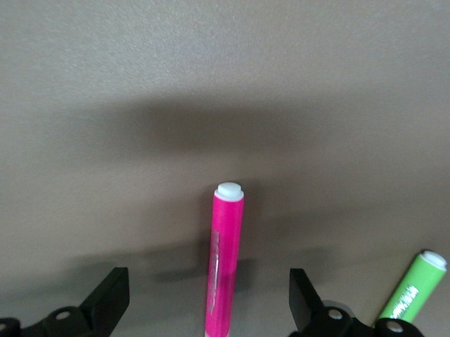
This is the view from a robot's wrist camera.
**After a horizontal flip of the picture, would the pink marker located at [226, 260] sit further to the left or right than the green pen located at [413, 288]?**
Right.

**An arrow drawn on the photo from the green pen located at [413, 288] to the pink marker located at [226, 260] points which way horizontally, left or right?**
Left.

